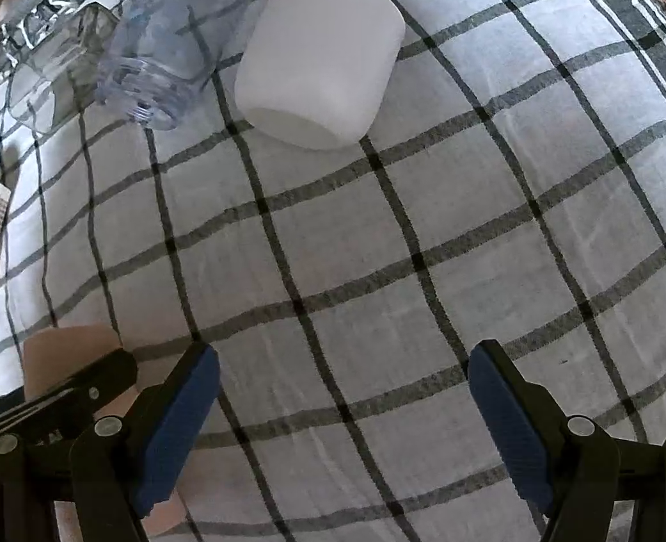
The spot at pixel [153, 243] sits 205 millimeters from the camera.
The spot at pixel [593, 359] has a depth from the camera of 144 millimeters.
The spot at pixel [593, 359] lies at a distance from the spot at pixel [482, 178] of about 97 millimeters.
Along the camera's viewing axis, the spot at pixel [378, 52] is 142 millimeters out.
